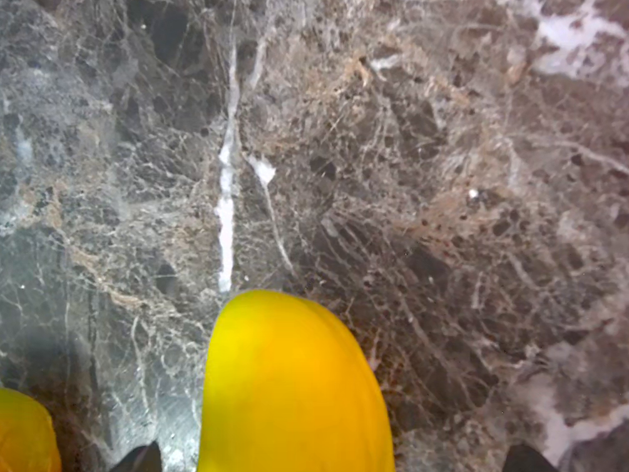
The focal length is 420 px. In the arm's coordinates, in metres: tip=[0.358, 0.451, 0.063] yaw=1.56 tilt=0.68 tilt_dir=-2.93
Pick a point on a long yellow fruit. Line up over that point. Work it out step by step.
Long yellow fruit: pixel (291, 412)
Going straight down, the gripper lands at: (325, 465)
Offset right in the image ≈ -0.006 m
Offset up in the image ≈ 0.011 m
Image right, in the arm's axes = (cos(yaw), sin(yaw)) = (cos(1.56), sin(1.56)) = (0.011, 1.000)
Image up, in the arm's axes = (-sin(yaw), cos(yaw)) = (-1.000, 0.011)
Move = offset right · image right + offset up · image up = -0.006 · (0.011, 1.000) + 0.011 · (-1.000, 0.011) = (-0.011, -0.006) m
Goal = tip + move = (0.358, 0.451) + (-0.011, -0.006) = (0.347, 0.445) m
Distance to move = √((-0.011)² + (-0.006)²) = 0.013 m
Already lined up (within 0.02 m)? 0.013 < 0.02, so yes
